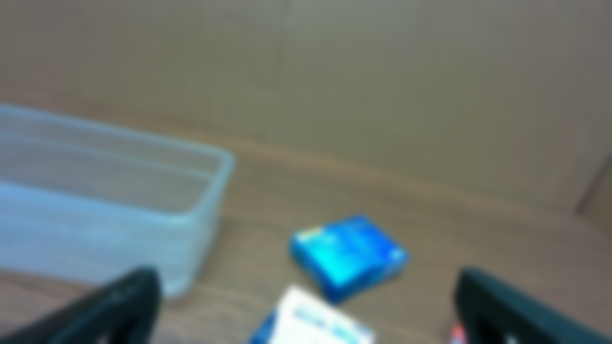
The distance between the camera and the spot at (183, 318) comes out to 26.8 cm.
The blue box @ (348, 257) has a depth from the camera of 33.1 cm.
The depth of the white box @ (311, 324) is 24.5 cm.
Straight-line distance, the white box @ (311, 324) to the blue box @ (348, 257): 10.0 cm.
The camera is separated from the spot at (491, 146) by 60.6 cm.
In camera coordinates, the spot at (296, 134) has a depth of 63.4 cm.
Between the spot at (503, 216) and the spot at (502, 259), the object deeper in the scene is the spot at (503, 216).
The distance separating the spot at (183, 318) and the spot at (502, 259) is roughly 42.5 cm.
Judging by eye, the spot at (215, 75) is 59.8 cm from the camera.
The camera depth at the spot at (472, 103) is 57.5 cm.
